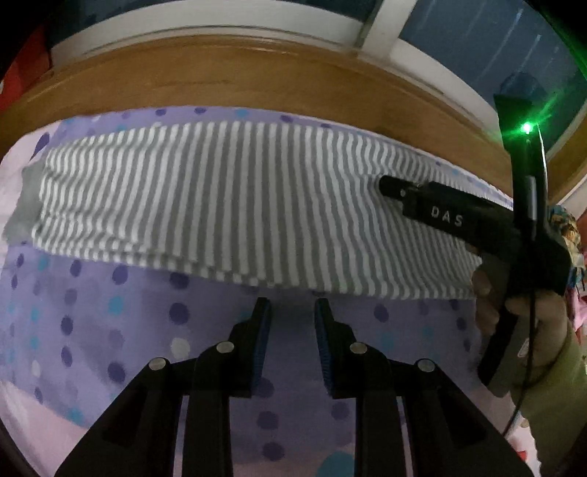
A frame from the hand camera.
- closer to viewer pixel [235, 402] vs pixel [451, 240]: Pixel [235, 402].
- camera depth of pixel [456, 322]: 6.1 in.
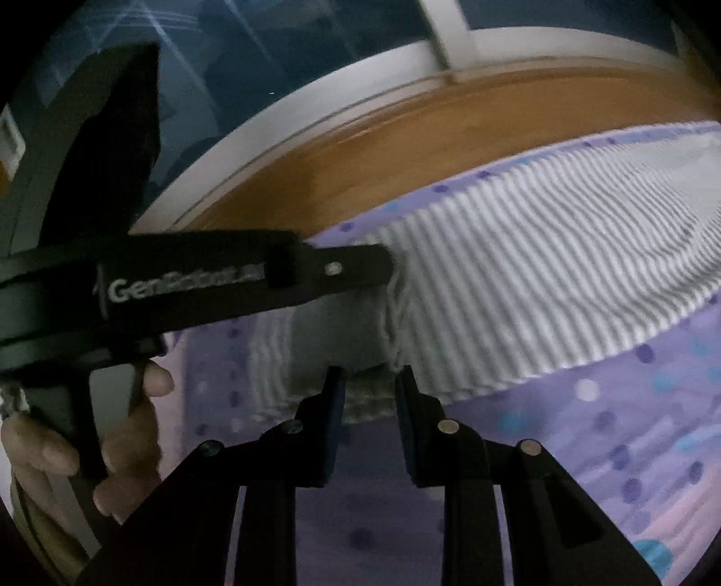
- closer to viewer pixel [415, 451] vs pixel [409, 307]: Pixel [415, 451].
- camera depth of pixel [540, 309]: 4.2 in.
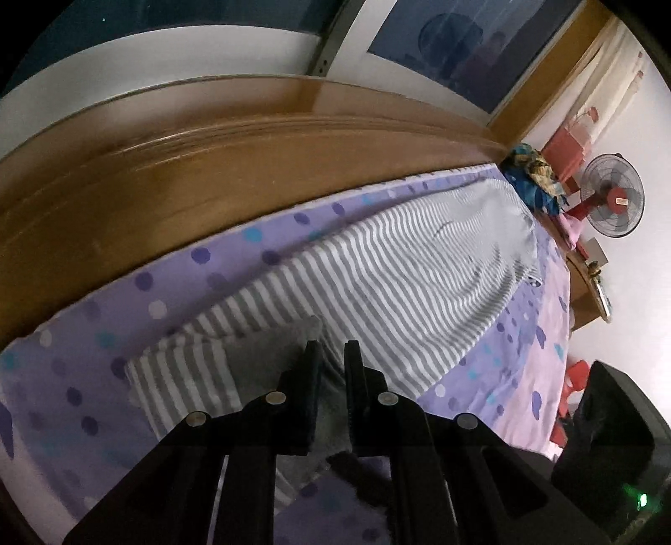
- closer to viewer pixel [477, 330] vs pixel [451, 140]: Pixel [477, 330].
- camera depth of pixel [411, 477]: 1.8 in.
